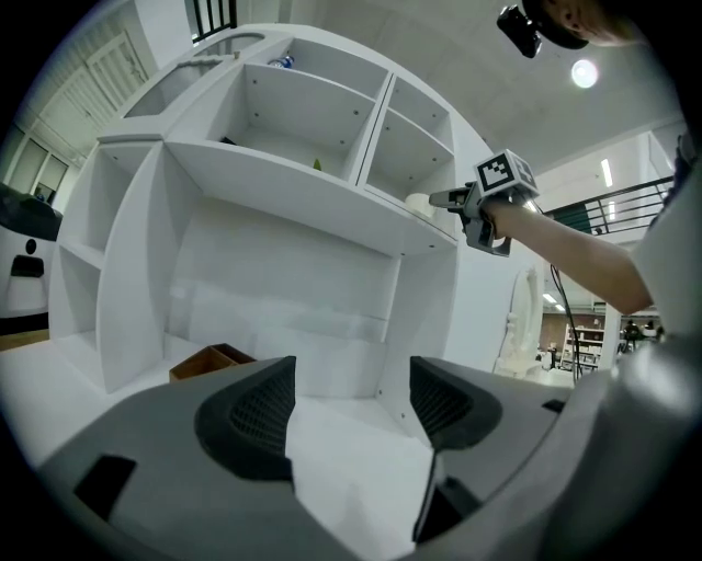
### Depth reading at the cup at (x=419, y=205)?
Roughly 38.4 centimeters from the viewpoint.

### Is the camera closer to pixel (x=476, y=341) than to pixel (x=381, y=137)?
No

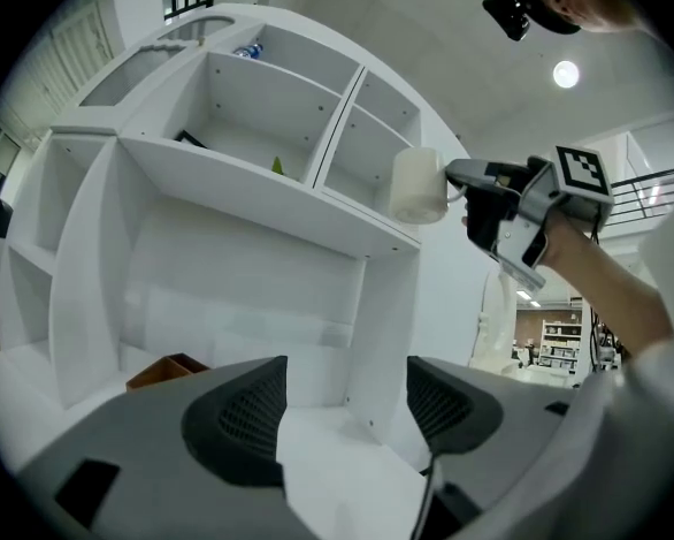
### Depth reading at the cup at (x=418, y=184)?
Roughly 20.6 centimeters from the viewpoint.

### Is the camera closer to pixel (x=308, y=182) than to pixel (x=366, y=405)?
Yes

